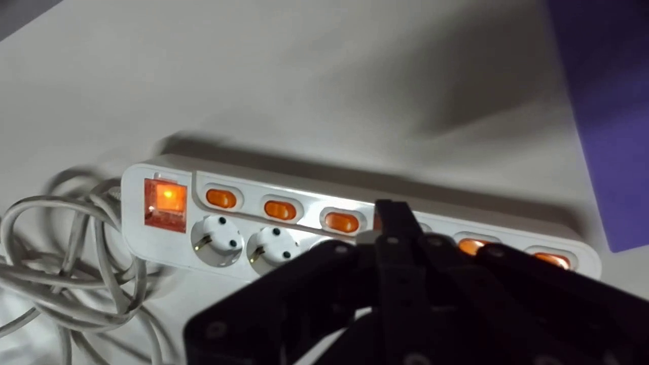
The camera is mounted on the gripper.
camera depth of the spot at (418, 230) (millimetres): 139
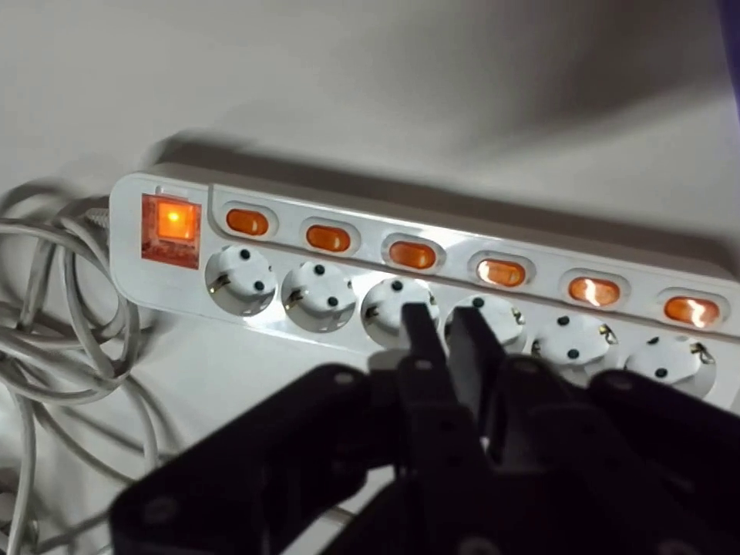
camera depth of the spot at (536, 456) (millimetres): 104
